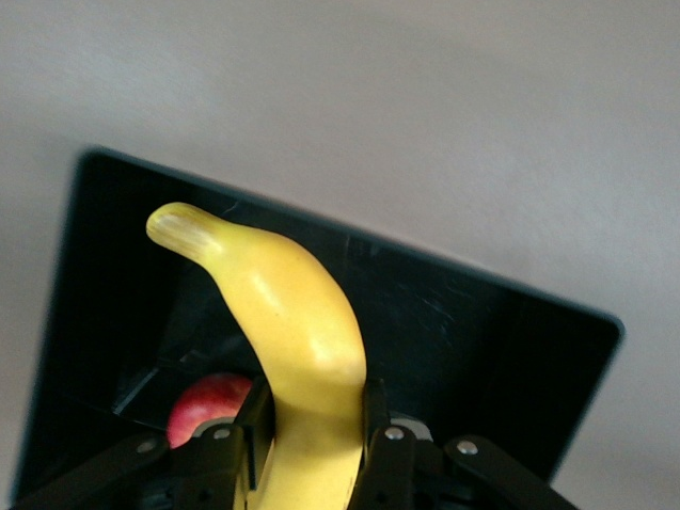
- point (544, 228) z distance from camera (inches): 12.6
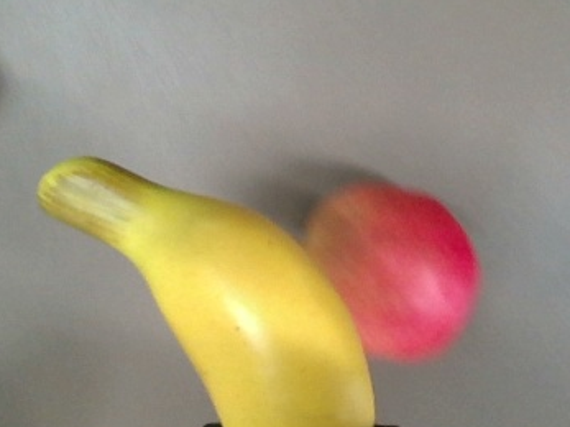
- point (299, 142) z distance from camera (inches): 12.0
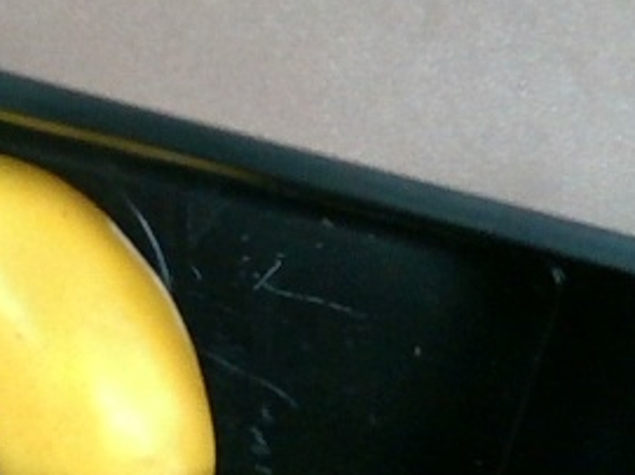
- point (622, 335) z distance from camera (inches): 7.8
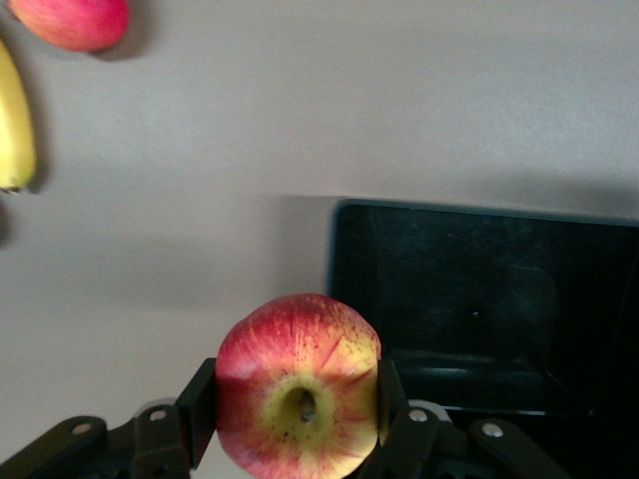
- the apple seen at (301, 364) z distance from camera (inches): 5.3
